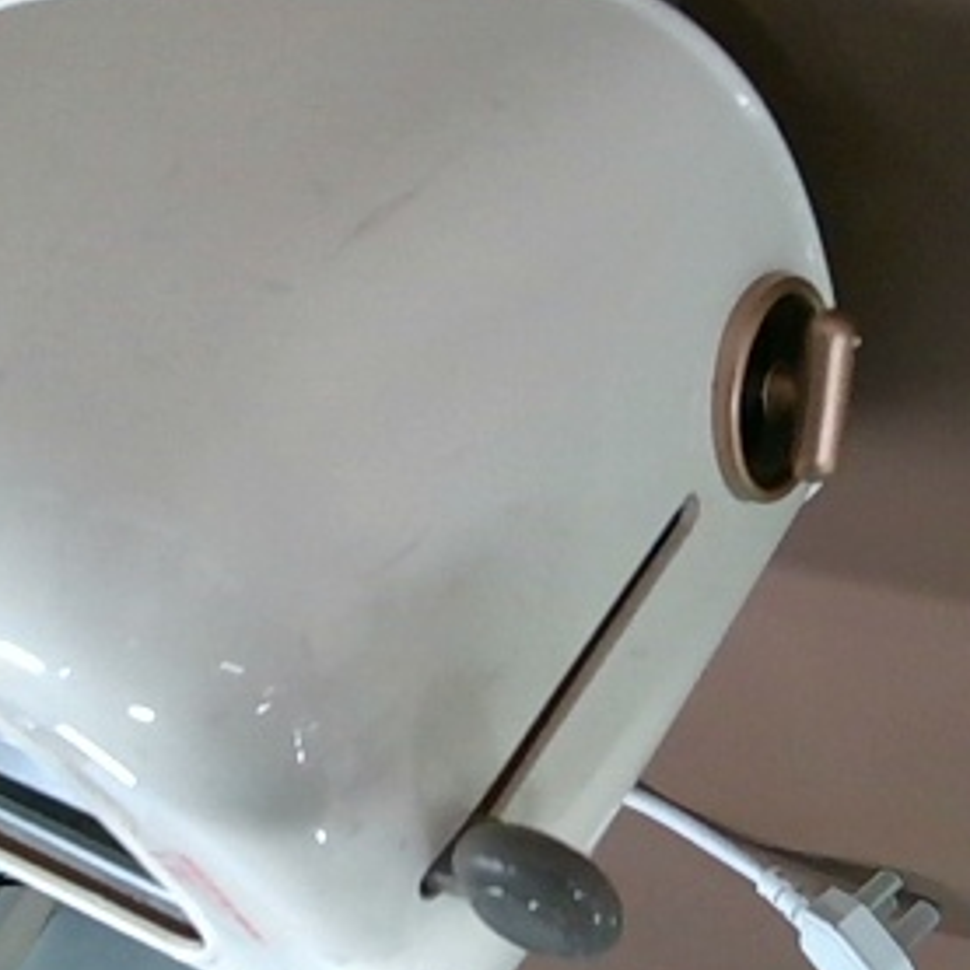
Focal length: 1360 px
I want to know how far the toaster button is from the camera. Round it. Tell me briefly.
It's 7 in away.
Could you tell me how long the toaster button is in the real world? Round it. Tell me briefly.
Best guess, 1 in.
